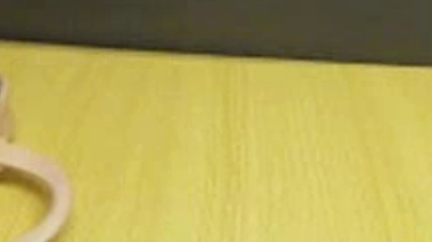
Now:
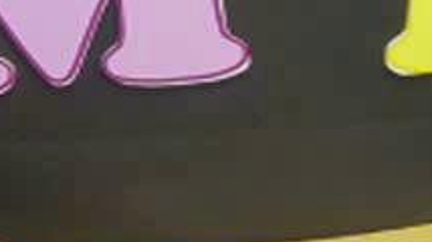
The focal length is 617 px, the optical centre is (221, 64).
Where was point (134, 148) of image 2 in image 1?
out of view
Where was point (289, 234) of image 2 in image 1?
[369, 49]
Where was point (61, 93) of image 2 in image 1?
out of view
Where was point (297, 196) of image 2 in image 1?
[394, 2]
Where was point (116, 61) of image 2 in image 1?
out of view
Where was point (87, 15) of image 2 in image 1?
out of view
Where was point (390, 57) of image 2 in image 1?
out of view
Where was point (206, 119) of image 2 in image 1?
out of view
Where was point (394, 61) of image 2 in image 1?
out of view
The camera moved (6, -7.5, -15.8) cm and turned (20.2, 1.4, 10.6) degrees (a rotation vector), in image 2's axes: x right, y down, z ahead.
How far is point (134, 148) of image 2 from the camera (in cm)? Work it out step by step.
In image 1: out of view, so can't triangulate
Depth by eye ~ 65.6 cm
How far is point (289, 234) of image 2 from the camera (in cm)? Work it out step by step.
In image 1: (369, 49)
Lens distortion: too large to triangulate
Depth by eye ~ 72.2 cm
